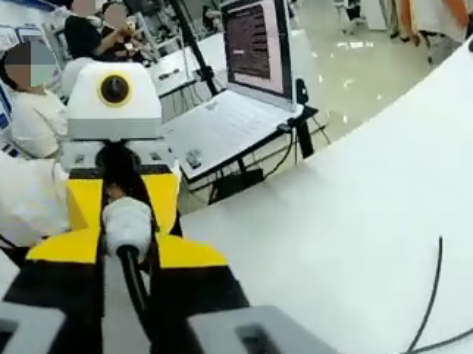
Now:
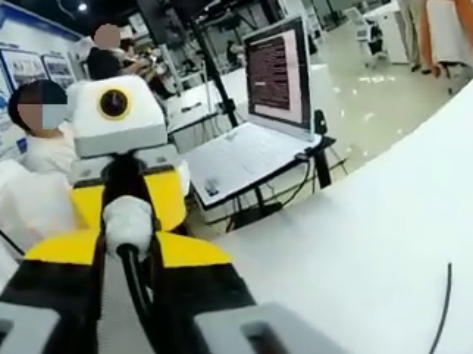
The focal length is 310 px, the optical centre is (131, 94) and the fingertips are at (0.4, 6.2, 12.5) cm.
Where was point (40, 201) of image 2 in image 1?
[22, 188]
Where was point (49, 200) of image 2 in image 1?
[31, 187]
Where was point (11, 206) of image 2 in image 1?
out of view
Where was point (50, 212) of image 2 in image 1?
[33, 198]
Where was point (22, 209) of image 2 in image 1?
[4, 196]
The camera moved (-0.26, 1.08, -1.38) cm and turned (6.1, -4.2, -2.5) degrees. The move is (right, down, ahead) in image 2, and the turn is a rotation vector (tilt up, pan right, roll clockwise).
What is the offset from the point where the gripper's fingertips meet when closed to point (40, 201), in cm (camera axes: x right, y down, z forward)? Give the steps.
Same point in image 1: (22, 188)
Lens distortion: too large to triangulate
Depth ≈ 33.0 cm
Right of the camera ≈ -10.5 cm
Down from the camera ≈ 12.4 cm
From the fingertips = (right, down, depth) - fingertips = (-10.5, 12.4, 33.0) - (0.4, 6.2, 12.5) = (-10.9, 6.2, 20.5) cm
Between the fingers? no
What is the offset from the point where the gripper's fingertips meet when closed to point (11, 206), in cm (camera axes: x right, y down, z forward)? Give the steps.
Same point in image 1: out of view, so can't triangulate
Depth ≈ 32.6 cm
Right of the camera ≈ -14.1 cm
Down from the camera ≈ 13.1 cm
From the fingertips = (right, down, depth) - fingertips = (-14.1, 13.1, 32.6) - (0.4, 6.2, 12.5) = (-14.5, 6.9, 20.1) cm
Between the fingers? no
